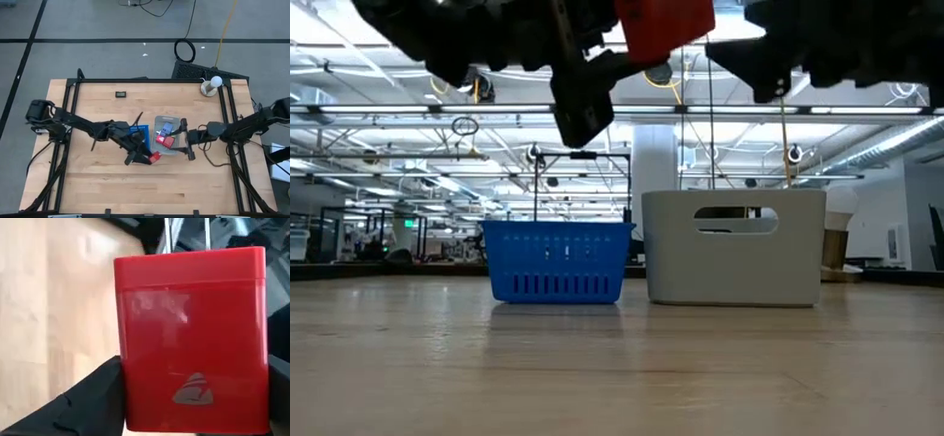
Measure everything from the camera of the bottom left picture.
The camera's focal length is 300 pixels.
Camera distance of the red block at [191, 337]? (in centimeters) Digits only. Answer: 9.2
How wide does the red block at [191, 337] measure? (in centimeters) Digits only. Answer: 4.5
